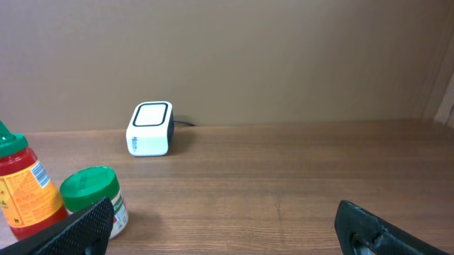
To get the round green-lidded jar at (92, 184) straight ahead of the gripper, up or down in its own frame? It's down.
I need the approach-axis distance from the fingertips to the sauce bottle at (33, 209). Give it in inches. Something like 5.4 in.
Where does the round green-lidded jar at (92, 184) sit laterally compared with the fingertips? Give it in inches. Around 6.6 in to the left.
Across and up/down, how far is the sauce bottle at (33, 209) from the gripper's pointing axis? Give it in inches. You'd move 9.2 in to the left and 5.3 in down.
